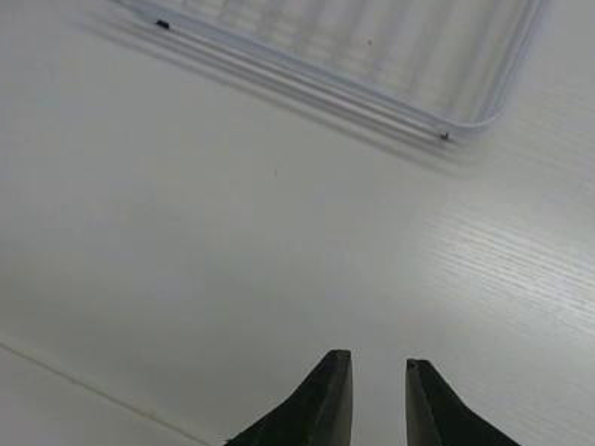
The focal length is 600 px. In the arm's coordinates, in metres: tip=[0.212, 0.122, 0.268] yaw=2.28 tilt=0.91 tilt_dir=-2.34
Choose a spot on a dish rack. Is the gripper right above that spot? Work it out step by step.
Dish rack: at (401, 15)
Going straight down, the gripper lands at: (425, 332)
Gap right in the picture ≈ -0.014 m
Gap up in the picture ≈ 0.232 m
Picture right, in the arm's axes = (cos(yaw), sin(yaw)) = (cos(2.28), sin(2.28)) = (-0.651, 0.759)
Picture up, in the arm's axes = (-sin(yaw), cos(yaw)) = (-0.759, -0.651)
Move = gap right × picture right + gap up × picture up = -0.014 × (-0.651, 0.759) + 0.232 × (-0.759, -0.651) = (-0.167, -0.162) m
New position = tip + move = (0.212, 0.122) + (-0.167, -0.162) = (0.045, -0.040) m
Distance to move = √((-0.167)² + (-0.162)²) = 0.233 m
Lined up (within 0.02 m)? 0.233 ≥ 0.02, so no
